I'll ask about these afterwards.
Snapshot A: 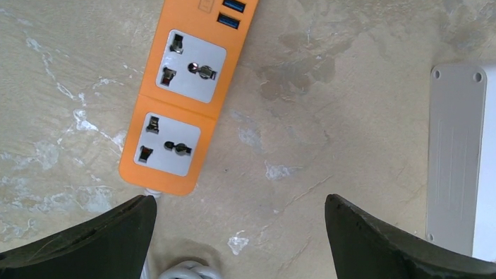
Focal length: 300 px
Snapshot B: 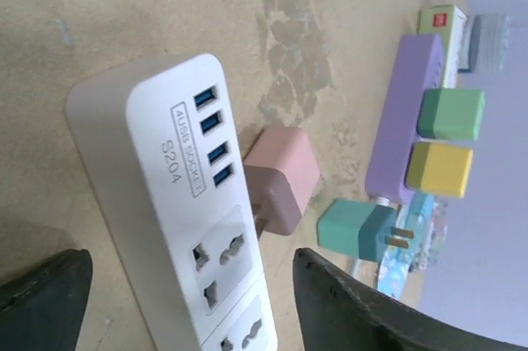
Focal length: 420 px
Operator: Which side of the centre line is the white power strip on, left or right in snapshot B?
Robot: Left.
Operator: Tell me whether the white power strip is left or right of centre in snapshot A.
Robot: Right.
